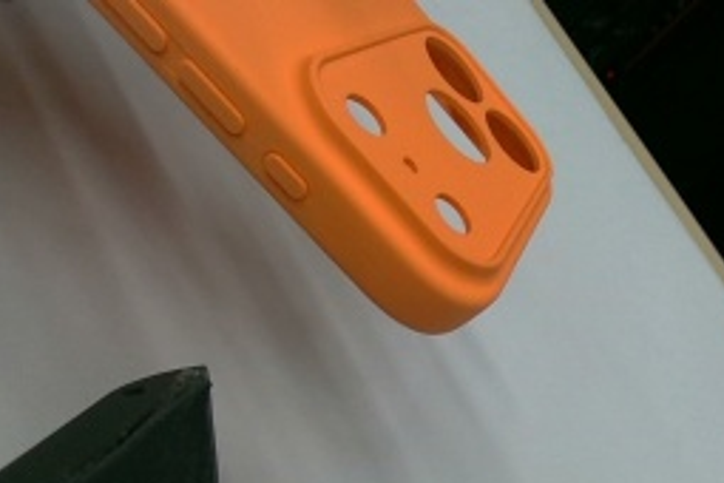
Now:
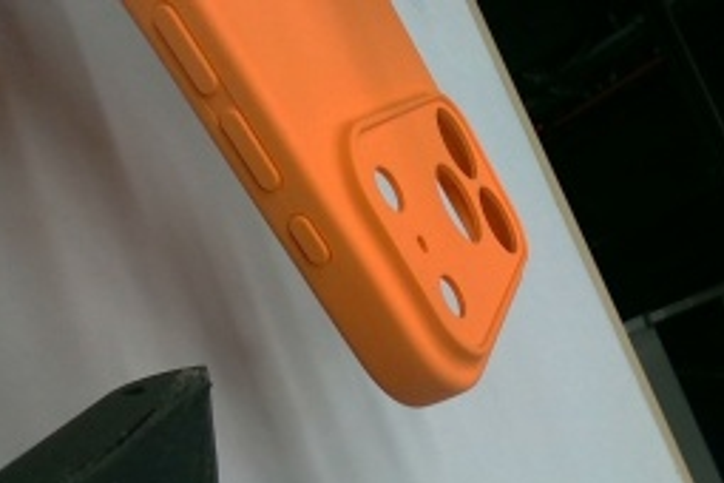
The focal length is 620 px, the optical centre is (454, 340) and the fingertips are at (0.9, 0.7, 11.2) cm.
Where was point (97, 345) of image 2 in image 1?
[157, 336]
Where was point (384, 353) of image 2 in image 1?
[383, 280]
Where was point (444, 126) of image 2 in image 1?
[437, 54]
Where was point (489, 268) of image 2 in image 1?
[502, 186]
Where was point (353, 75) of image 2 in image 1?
[315, 12]
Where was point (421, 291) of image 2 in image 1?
[410, 210]
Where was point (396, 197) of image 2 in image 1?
[376, 123]
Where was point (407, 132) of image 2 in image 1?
[387, 61]
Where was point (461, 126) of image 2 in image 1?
[459, 53]
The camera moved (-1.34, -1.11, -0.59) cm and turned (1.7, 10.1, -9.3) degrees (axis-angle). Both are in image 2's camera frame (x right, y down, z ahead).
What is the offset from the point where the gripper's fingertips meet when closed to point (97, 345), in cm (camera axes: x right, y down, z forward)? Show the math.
In image 1: (157, 336)
Lens distortion: small
Without the rotation = (157, 336) rotated by (-1.7, -10.1, 9.3) degrees = (13, 292)
Shift in x = 13 − 97 = -84 px
Pixels from centre = 13 − 454 = -441 px
Depth = (focal length × move right − pixels from centre × move ahead) ÷ shift = (620 × (-1.34) − (-441) × (-0.59)) ÷ (-84) = (-830.8 − 260.19) ÷ (-84) = -1090.99 ÷ (-84) = 13.0 cm
Right of the camera = (x − centre x) × depth ÷ focal length = (97 − 454) × 13.0 ÷ 620 = -7.5 cm
Down from the camera = (y − centre y) × depth ÷ focal length = (345 − 340) × 13.0 ÷ 620 = 0.1 cm
Offset = (right, down, depth) − fingertips = (-7.5, 0.1, 13.0) − (0.9, 0.7, 11.2) = (-8.4, -0.6, 1.8) cm
Between the fingers? no
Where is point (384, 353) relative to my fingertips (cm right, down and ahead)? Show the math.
In image 1: (383, 280)
Lens distortion: small
Without the rotation = (383, 280) rotated by (-1.7, -10.1, 9.3) degrees = (279, 277)
Shift in x = 279 − 384 = -105 px
Pixels from centre = 279 − 454 = -175 px
Depth = (focal length × move right − pixels from centre × move ahead) ÷ shift = (620 × (-1.34) − (-175) × (-0.59)) ÷ (-105) = (-830.8 − 103.25) ÷ (-105) = -934.05 ÷ (-105) = 8.9 cm
Right of the camera = (x − centre x) × depth ÷ focal length = (384 − 454) × 8.9 ÷ 620 = -1.0 cm
Down from the camera = (y − centre y) × depth ÷ focal length = (353 − 340) × 8.9 ÷ 620 = 0.2 cm
Offset = (right, down, depth) − fingertips = (-1.0, 0.2, 8.9) − (0.9, 0.7, 11.2) = (-1.9, -0.5, -2.3) cm
Between the fingers? maybe
